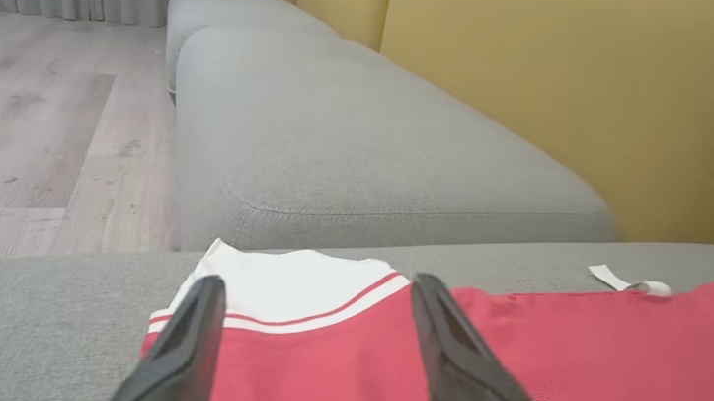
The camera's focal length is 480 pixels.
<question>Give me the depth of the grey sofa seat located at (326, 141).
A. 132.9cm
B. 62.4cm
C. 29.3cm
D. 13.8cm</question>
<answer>B</answer>
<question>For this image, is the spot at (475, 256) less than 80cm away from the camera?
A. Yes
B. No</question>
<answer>A</answer>
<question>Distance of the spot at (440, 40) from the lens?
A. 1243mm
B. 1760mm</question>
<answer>A</answer>
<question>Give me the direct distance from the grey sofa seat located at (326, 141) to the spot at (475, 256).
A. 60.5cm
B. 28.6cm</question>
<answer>B</answer>
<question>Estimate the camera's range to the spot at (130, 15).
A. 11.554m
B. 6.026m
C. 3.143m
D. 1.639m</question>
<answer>C</answer>
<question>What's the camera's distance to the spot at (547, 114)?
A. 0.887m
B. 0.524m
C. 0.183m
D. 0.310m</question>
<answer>A</answer>
